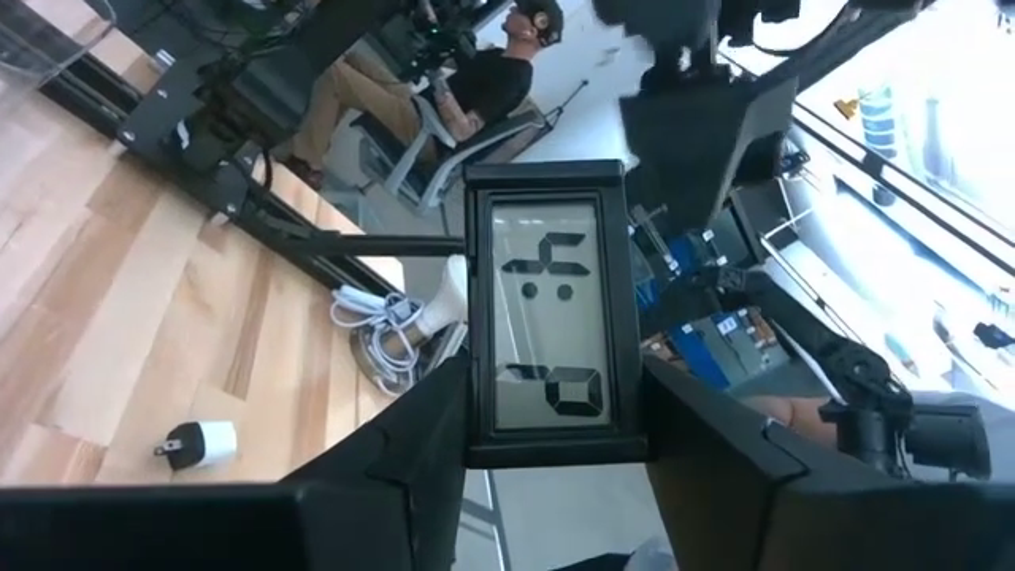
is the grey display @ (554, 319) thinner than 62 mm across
Yes.
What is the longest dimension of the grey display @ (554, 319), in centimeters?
6.2 cm.
